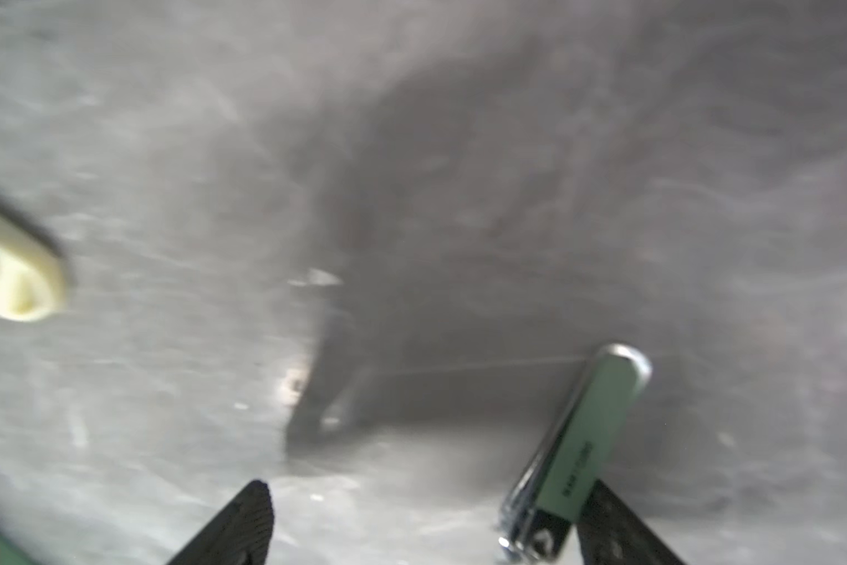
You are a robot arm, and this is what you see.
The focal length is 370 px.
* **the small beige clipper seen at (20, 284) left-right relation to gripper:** left
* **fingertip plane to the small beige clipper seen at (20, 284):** 15 mm
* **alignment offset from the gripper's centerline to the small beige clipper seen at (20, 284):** left by 89 mm; up by 51 mm
